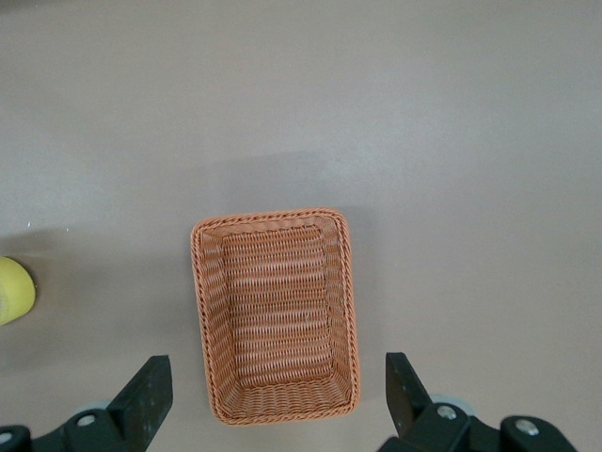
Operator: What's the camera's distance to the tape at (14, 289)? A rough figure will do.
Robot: 57 cm
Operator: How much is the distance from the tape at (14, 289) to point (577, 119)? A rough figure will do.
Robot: 95 cm
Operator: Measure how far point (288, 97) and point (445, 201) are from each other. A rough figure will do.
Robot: 31 cm
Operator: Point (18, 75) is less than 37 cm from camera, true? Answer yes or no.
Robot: No
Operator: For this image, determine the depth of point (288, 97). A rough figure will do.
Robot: 59 cm
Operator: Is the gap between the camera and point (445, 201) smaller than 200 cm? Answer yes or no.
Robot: Yes
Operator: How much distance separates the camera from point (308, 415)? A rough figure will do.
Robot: 55 cm
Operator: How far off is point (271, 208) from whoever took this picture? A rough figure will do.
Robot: 61 cm
